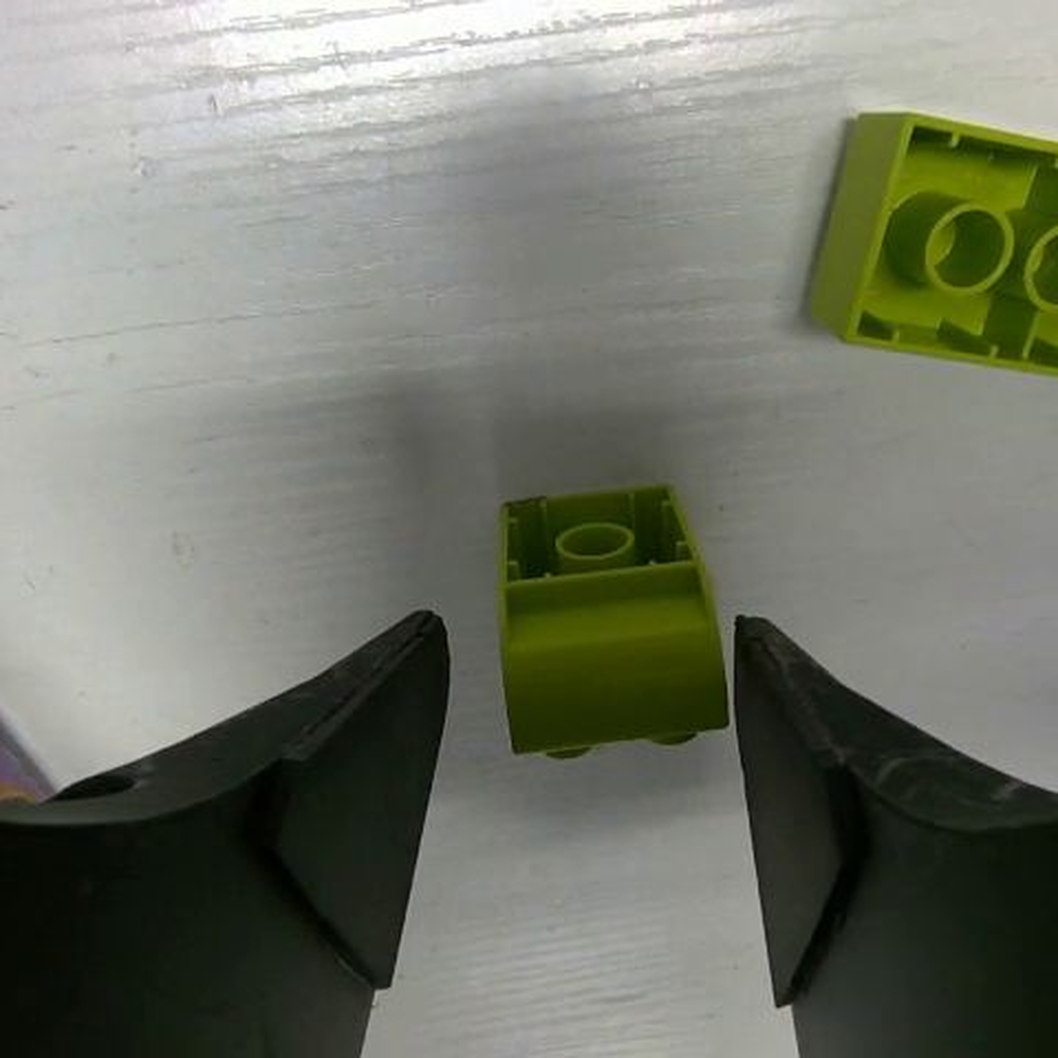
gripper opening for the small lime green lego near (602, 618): 32 millimeters
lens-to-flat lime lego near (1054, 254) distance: 131 millimeters
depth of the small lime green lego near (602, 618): 127 millimeters
